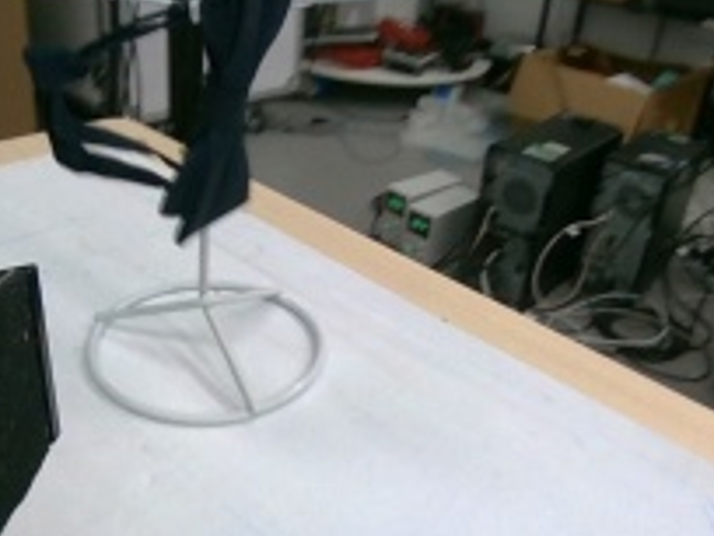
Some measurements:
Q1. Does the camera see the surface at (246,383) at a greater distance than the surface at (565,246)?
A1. No

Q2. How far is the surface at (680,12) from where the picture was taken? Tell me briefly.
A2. 2.73 m from the camera.

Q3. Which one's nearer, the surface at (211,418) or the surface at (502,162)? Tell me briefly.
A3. The surface at (211,418) is closest.

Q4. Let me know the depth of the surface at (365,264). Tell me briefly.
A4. Roughly 0.59 m.

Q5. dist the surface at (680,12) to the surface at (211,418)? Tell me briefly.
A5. Best guess: 2.82 m.

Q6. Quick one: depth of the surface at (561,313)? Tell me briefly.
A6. 1.77 m, roughly.

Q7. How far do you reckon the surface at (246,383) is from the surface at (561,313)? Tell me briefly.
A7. Best guess: 1.45 m.

